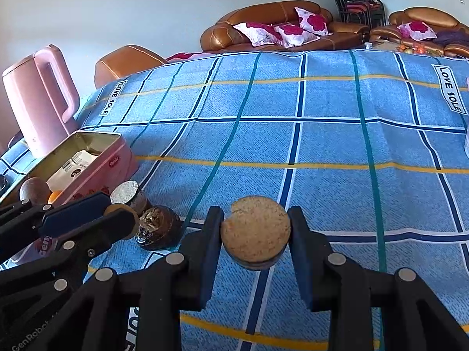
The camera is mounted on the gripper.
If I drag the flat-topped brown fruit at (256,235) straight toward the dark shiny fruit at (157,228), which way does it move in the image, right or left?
Left.
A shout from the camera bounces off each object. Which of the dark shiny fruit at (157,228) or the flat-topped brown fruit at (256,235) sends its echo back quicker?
The flat-topped brown fruit.
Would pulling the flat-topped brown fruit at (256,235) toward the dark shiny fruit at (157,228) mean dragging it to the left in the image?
Yes.
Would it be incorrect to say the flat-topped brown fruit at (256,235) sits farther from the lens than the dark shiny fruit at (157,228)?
Yes.
